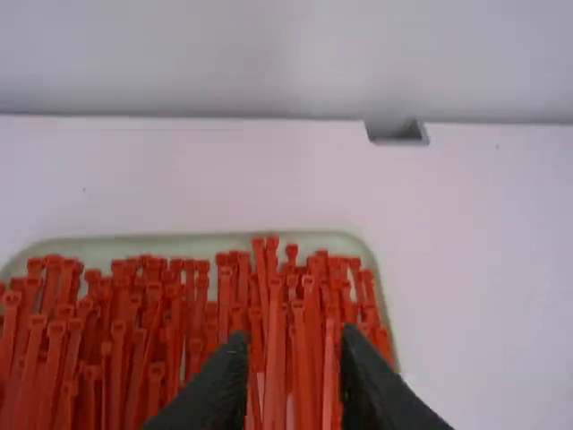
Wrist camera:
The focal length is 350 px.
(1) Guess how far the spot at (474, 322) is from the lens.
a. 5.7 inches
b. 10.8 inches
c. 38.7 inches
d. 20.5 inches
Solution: b
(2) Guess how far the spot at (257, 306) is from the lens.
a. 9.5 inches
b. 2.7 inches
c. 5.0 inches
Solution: a
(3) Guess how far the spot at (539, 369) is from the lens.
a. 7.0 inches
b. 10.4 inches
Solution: b
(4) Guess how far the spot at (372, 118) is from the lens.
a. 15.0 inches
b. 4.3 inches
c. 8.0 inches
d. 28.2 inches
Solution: a
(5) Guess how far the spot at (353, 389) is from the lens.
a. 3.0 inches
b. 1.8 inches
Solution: a
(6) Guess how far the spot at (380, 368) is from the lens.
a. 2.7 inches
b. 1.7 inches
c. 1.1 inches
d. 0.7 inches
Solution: a
